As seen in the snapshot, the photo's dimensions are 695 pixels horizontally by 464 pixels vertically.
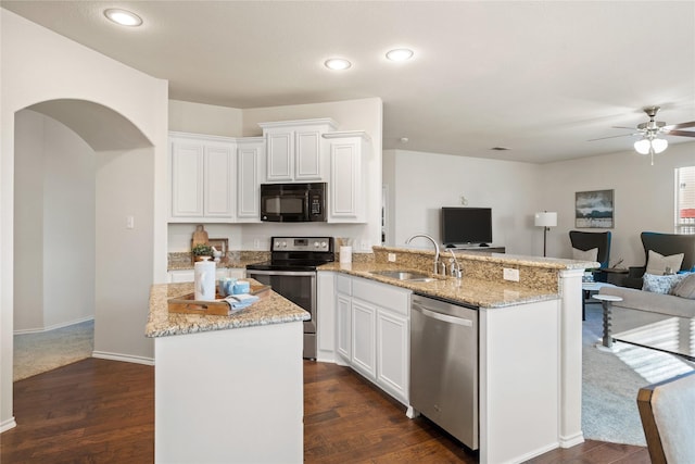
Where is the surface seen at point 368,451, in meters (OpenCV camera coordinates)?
(0.12, 1.22, 2.14)

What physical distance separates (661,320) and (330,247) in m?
3.27

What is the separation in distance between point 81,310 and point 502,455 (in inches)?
199

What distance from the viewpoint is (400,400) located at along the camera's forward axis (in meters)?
2.59

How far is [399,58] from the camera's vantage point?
3.03 metres

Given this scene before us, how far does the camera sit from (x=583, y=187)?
25.0 feet

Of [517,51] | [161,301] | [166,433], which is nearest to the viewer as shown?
[166,433]

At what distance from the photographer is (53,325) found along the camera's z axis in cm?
450

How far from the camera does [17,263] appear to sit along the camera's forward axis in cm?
429

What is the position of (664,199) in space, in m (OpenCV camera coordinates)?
(5.32, -0.55, 6.46)

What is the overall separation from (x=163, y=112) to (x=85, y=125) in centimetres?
64

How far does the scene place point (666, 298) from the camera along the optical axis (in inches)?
142

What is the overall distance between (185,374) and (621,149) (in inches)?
309

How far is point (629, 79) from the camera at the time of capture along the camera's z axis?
353 centimetres

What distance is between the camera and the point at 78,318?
4.81m

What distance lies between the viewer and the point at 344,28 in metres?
2.58

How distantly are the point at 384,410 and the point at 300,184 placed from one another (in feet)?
7.40

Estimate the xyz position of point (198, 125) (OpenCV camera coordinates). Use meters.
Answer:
(-1.63, -1.16, 4.18)

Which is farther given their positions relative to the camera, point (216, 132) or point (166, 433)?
point (216, 132)

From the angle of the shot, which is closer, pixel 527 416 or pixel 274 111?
pixel 527 416

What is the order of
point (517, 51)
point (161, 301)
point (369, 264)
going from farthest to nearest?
point (369, 264) → point (517, 51) → point (161, 301)

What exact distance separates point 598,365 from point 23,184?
6162mm

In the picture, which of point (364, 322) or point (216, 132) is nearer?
point (364, 322)
